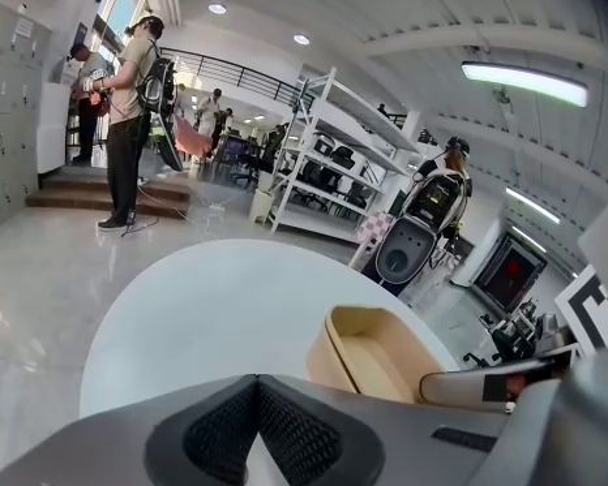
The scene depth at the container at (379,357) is 19.9cm.
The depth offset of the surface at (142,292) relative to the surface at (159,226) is -130.5cm.
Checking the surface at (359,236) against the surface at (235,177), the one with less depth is the surface at (359,236).
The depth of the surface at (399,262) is 135.9cm.
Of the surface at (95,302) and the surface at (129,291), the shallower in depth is the surface at (129,291).
